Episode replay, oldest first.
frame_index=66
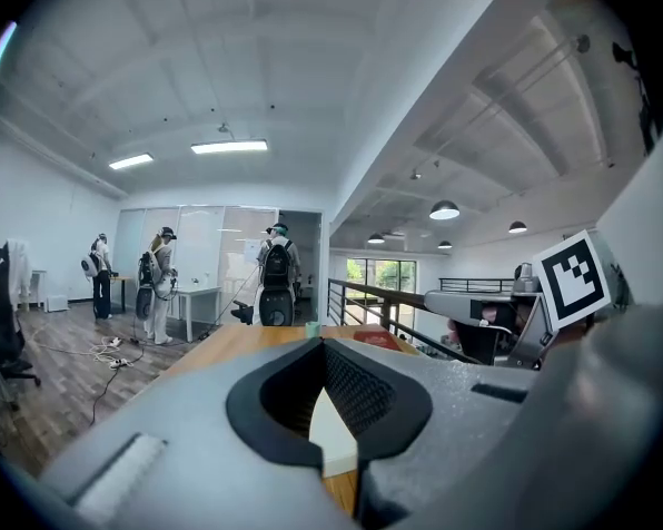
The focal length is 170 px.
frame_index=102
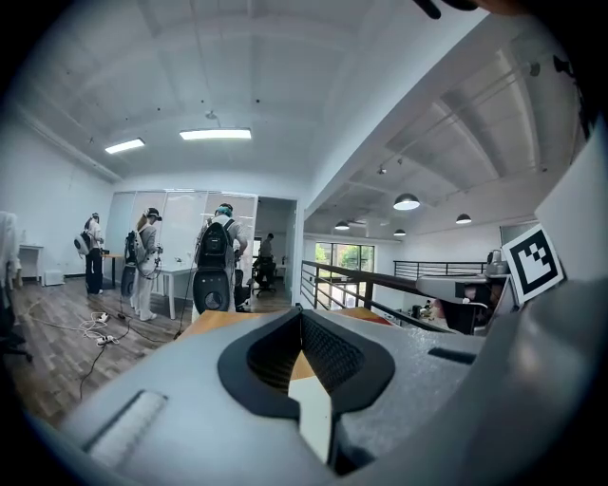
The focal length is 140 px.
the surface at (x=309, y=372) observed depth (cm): 35
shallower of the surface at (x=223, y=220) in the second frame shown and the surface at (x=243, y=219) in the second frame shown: surface at (x=223, y=220) in the second frame shown
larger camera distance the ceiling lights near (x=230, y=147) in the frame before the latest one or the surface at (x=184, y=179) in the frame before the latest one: surface at (x=184, y=179) in the frame before the latest one
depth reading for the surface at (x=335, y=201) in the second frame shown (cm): 552
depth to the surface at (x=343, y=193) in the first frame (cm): 248
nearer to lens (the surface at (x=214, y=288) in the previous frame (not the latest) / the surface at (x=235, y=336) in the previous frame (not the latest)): surface at (x=235, y=336) in the previous frame (not the latest)
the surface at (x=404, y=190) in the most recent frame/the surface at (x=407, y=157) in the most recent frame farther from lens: surface at (x=404, y=190) in the most recent frame
